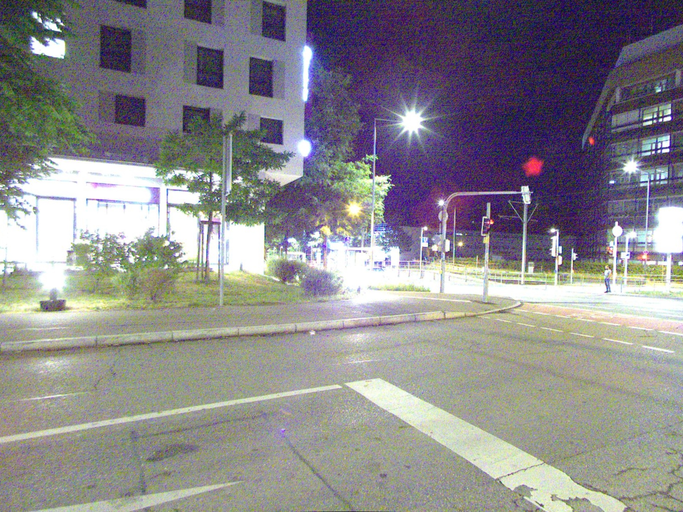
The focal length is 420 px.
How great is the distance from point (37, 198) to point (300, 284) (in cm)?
1320

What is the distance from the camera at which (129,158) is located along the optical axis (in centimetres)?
1650

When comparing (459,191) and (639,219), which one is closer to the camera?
(459,191)

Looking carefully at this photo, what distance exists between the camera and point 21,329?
6372mm

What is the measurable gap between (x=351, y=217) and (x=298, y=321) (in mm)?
23151

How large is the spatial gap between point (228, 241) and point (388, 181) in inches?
704

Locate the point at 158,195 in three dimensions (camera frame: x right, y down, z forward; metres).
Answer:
(-8.42, -2.69, 19.58)

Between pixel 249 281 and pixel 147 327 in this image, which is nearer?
pixel 147 327

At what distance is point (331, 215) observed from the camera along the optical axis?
105 feet

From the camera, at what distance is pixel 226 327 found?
7385 mm

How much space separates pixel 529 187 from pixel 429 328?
1951 cm

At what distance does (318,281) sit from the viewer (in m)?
12.3

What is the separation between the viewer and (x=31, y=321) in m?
6.96

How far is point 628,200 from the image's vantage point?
5587 centimetres

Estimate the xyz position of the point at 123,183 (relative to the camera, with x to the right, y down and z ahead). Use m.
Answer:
(-9.73, -3.13, 19.02)

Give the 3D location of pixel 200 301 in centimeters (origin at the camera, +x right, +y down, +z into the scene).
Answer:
(-319, 99, 963)

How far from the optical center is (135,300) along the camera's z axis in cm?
926

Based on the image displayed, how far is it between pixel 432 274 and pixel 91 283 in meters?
33.9

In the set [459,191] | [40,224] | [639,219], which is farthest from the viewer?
[639,219]

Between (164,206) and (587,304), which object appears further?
(164,206)

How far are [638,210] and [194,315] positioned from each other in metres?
62.4

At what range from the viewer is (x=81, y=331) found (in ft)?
21.5

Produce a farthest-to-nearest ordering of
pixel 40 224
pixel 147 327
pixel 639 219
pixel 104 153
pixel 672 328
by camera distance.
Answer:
pixel 639 219 → pixel 40 224 → pixel 104 153 → pixel 672 328 → pixel 147 327
